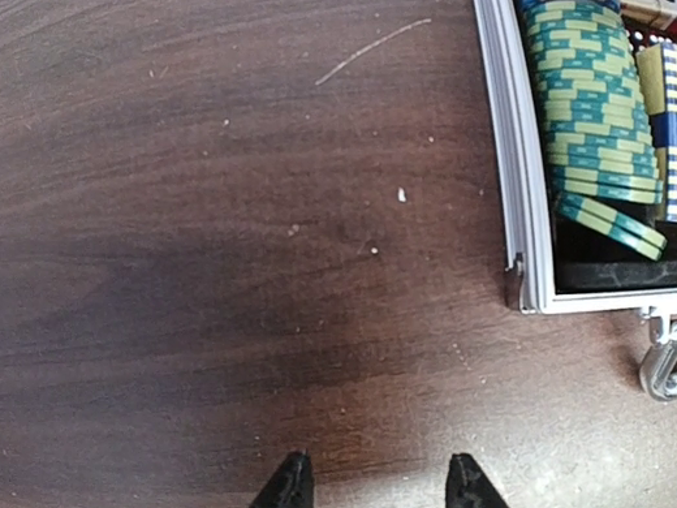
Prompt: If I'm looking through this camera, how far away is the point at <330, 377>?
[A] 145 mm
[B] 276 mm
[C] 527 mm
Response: [A] 145 mm

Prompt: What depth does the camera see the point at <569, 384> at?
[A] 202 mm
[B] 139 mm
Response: [B] 139 mm

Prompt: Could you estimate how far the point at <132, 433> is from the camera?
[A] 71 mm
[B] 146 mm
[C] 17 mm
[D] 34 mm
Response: [B] 146 mm

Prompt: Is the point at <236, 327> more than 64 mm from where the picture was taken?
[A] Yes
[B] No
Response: [A] Yes

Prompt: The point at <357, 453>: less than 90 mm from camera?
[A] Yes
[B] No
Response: [B] No

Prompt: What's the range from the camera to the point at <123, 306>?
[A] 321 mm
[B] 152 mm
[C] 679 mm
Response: [B] 152 mm

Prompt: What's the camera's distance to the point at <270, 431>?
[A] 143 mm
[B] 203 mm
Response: [A] 143 mm

